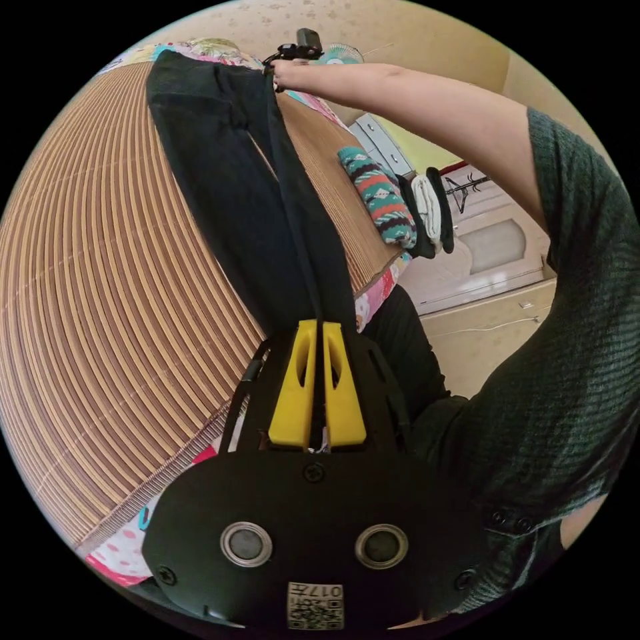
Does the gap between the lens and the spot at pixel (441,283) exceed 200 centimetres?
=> yep
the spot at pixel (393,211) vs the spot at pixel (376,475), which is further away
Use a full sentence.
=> Comparing how far the spot at pixel (393,211) and the spot at pixel (376,475) are from the camera, the farther is the spot at pixel (393,211).
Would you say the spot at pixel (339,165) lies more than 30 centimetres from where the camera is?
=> yep
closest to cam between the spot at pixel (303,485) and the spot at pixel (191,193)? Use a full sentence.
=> The spot at pixel (303,485) and the spot at pixel (191,193) differ in depth, and the closer of them is the spot at pixel (303,485).
